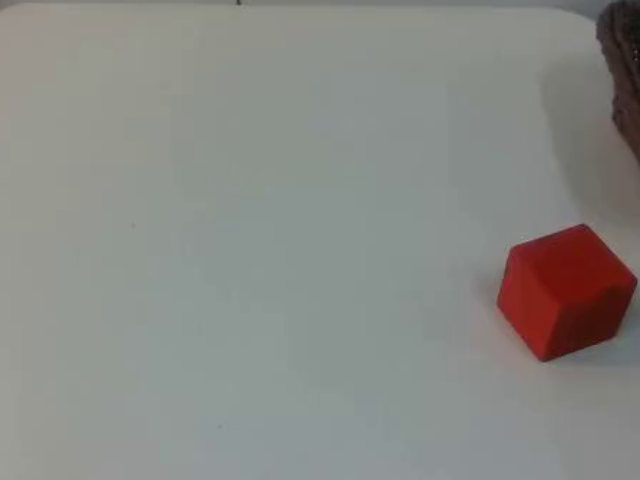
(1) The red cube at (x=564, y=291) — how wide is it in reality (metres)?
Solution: 0.073 m
